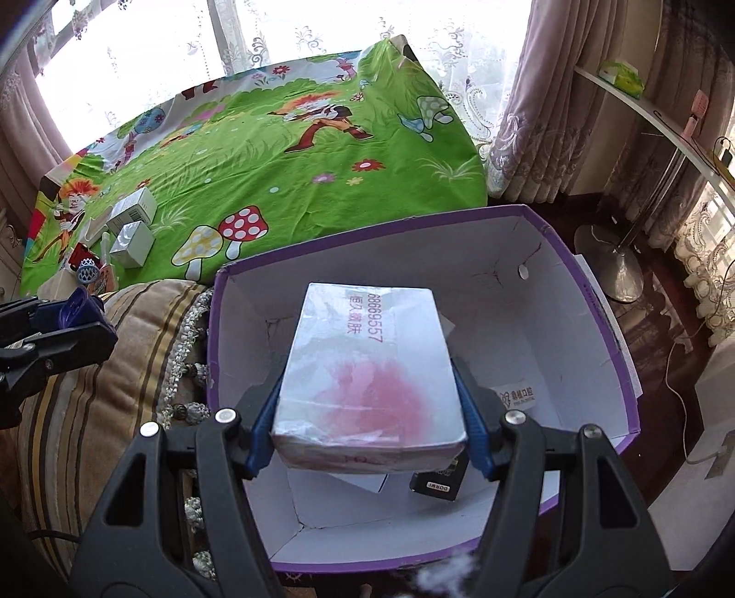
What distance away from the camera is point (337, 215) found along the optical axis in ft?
0.837

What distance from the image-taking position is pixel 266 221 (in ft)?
0.853

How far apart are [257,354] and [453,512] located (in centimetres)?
24.7

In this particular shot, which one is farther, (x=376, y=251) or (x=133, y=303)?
(x=376, y=251)

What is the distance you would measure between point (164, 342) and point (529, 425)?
0.212 meters

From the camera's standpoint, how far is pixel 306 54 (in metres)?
0.550

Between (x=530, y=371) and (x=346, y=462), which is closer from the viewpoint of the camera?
(x=346, y=462)

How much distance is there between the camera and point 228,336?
0.210 m

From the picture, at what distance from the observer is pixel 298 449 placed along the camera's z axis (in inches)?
3.06

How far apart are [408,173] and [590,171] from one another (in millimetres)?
1230

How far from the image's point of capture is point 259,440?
0.070 metres

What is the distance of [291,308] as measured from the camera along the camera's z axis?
29.6 cm

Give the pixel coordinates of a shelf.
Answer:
[664, 129]

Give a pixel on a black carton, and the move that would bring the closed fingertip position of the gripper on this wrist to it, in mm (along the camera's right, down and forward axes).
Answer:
(436, 482), offset (52, 125, 58)

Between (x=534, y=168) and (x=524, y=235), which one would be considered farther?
(x=534, y=168)

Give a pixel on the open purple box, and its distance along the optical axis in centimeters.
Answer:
(611, 340), 16.6 centimeters

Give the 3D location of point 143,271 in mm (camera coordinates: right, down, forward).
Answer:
(-254, -15, 238)

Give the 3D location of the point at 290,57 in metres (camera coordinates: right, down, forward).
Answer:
(-0.217, -0.605, 0.545)

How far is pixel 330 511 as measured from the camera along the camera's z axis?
0.203m

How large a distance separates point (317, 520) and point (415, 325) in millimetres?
233
